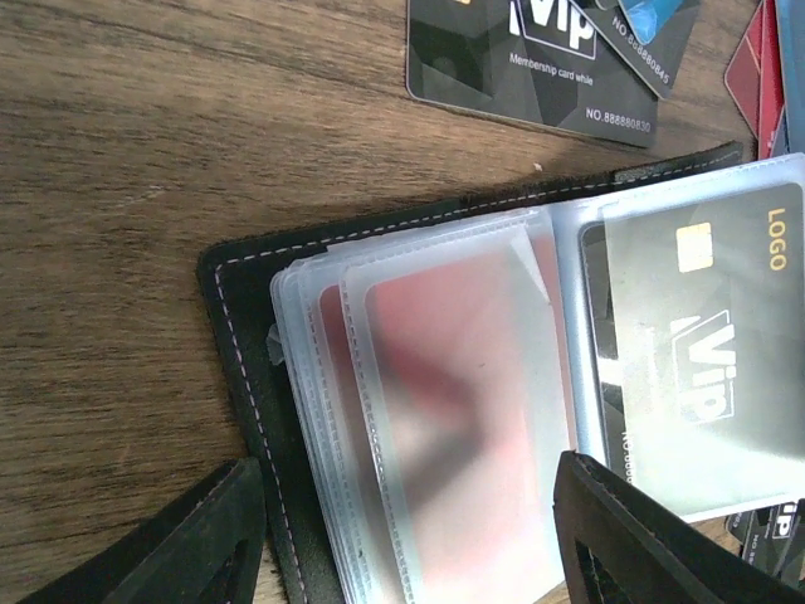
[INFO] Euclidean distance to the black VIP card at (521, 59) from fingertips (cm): 10.1
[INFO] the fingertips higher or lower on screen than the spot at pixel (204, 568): higher
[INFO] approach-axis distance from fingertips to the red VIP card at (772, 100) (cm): 11.9
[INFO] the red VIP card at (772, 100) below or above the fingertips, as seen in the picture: above
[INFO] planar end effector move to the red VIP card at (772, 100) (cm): 13.1 right / 6.5 up
